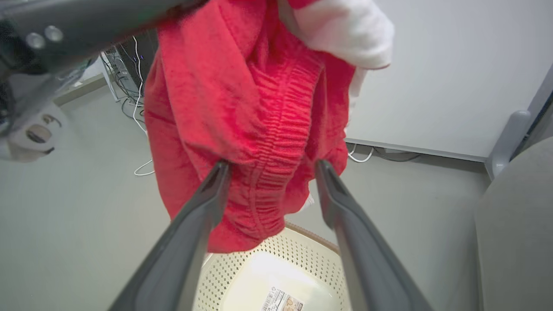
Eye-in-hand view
Input: How far away from the viewer does the spot at (212, 142) sit?
A: 0.094 metres
B: 0.186 metres
Output: A
Input: How far away from the viewer does the spot at (309, 86) sit?
A: 0.048 metres
B: 0.409 metres
C: 0.200 metres
D: 0.097 metres
Output: D
Input: How far away from the viewer does the spot at (112, 294) sit?
A: 0.519 metres
B: 0.810 metres
Output: A
Input: How far away from the viewer does the spot at (255, 107) sit?
A: 0.042 metres
B: 0.089 metres
C: 0.029 metres
D: 0.061 metres
Output: B
